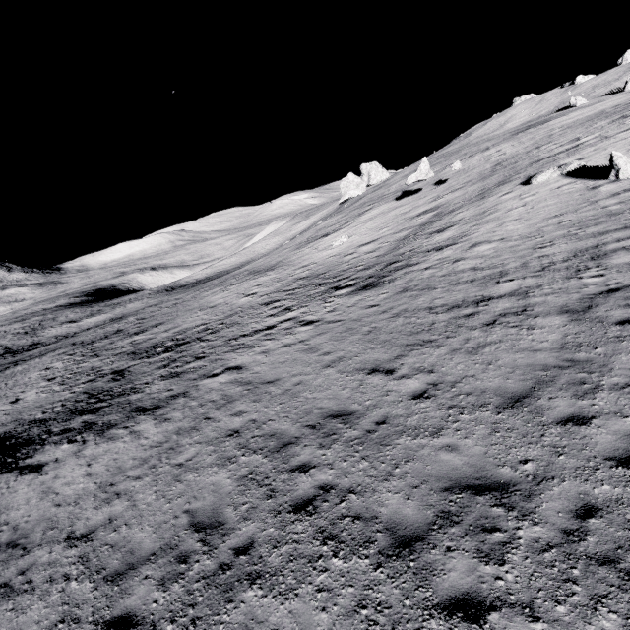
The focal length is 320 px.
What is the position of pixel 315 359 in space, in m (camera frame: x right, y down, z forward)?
(0.02, 1.82, 12.83)

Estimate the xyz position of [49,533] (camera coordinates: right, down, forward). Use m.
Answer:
(-7.07, 5.81, 8.40)

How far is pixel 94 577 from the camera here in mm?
6652

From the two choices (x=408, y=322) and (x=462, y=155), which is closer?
(x=408, y=322)

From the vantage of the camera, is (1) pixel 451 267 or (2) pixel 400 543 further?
(1) pixel 451 267

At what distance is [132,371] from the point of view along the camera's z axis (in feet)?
65.4

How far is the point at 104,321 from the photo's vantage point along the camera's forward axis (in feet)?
176

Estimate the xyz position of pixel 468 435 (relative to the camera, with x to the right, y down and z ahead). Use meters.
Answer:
(3.31, 2.60, 6.80)

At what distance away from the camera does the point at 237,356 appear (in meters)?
16.2

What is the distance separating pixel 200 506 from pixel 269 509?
196 cm

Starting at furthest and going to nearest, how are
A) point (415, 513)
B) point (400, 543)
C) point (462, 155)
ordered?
point (462, 155) → point (415, 513) → point (400, 543)

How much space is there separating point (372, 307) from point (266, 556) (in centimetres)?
1169

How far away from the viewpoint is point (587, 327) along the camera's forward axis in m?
8.60

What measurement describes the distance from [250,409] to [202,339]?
12.1 m

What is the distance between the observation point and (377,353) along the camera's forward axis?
37.7ft

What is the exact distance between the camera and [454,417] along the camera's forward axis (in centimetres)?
740

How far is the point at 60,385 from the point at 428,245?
27.3 m

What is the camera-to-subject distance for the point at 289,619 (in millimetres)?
4770

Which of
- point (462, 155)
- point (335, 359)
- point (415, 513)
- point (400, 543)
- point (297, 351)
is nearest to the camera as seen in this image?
point (400, 543)

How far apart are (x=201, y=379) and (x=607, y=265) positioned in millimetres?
16823

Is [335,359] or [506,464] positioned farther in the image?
[335,359]

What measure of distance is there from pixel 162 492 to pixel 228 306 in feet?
68.8

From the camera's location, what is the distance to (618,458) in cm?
527
